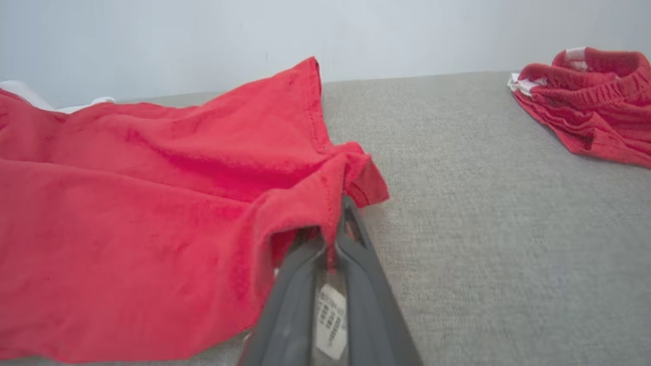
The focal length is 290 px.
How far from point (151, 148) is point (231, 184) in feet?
0.295

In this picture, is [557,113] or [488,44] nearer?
[557,113]

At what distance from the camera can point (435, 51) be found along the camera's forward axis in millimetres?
540

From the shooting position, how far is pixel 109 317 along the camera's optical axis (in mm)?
148

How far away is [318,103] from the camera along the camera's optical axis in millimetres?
295

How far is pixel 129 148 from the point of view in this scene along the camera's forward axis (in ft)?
0.840

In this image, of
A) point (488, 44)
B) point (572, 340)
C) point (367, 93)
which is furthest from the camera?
point (488, 44)

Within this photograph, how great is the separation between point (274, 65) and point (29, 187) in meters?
0.453

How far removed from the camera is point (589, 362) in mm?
112

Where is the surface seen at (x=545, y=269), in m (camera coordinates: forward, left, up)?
(0.146, -0.119, -0.047)

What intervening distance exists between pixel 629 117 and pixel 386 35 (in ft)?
1.347

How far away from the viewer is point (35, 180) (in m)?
0.202

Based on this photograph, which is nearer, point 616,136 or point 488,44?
point 616,136

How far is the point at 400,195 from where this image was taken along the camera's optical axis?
19.5 centimetres

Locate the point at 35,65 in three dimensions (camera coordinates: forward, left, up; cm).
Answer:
(59.5, 58.3, 23.5)

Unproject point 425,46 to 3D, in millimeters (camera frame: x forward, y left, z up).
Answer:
(535, -185, 253)

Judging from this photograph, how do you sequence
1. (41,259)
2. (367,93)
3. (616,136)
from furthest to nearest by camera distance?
(367,93) → (616,136) → (41,259)

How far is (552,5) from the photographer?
478 millimetres

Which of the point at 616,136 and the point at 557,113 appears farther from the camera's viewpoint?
the point at 557,113

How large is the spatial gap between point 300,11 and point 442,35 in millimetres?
258

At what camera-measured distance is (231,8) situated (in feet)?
1.716

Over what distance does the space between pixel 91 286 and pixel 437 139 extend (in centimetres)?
25.9

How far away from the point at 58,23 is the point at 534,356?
2.679ft
